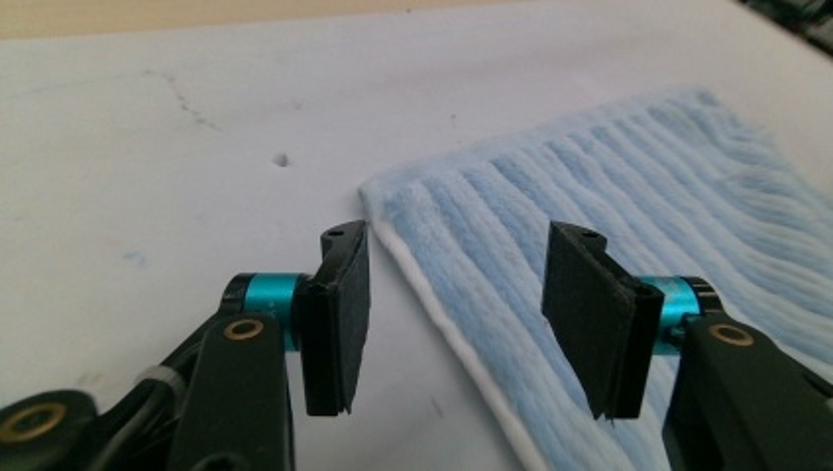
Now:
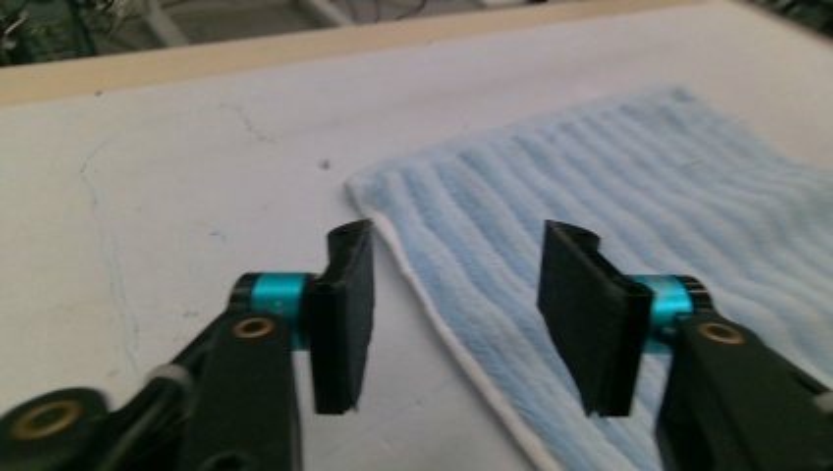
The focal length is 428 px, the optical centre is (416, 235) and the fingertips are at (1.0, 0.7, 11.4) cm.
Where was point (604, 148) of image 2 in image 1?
[640, 157]
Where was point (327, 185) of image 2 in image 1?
[288, 187]
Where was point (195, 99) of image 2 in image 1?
[110, 61]
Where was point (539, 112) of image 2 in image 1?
[558, 112]
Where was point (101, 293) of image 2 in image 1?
out of view
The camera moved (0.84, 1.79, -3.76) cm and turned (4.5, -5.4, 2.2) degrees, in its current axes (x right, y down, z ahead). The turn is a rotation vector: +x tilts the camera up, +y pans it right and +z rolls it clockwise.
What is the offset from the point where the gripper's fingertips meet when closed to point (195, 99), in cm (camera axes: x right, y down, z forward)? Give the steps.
Same point in image 1: (110, 61)
Lens distortion: small
Corrected for the turn = (110, 61) rotated by (-4.5, 5.4, -2.2) degrees = (169, 118)
Shift in x = 169 - 195 = -26 px
Pixels from centre = 169 - 416 = -247 px
Depth = (focal length * move right - pixels from centre * move ahead) / shift = (428 * 0.84 - (-247) * (-3.76)) / (-26) = (359.52 - 928.72) / (-26) = -569.2 / (-26) = 21.9 cm
Right of the camera ~ -11.4 cm
Down from the camera ~ -7.1 cm
Offset = (right, down, depth) - fingertips = (-11.4, -7.1, 21.9) - (1.0, 0.7, 11.4) = (-12.4, -7.8, 10.5) cm
If I closed now, would that point be between the fingertips? no
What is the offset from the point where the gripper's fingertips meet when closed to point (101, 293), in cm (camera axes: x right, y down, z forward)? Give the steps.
Same point in image 1: out of view, so can't triangulate
Depth by eye ~ 14.4 cm
Right of the camera = (x - centre x) * depth / focal length = (101 - 416) * 14.4 / 428 = -10.6 cm
Down from the camera = (y - centre y) * depth / focal length = (293 - 235) * 14.4 / 428 = 2.0 cm
Offset = (right, down, depth) - fingertips = (-10.6, 2.0, 14.4) - (1.0, 0.7, 11.4) = (-11.6, 1.3, 3.0) cm
If I closed now, would that point be between the fingertips? no
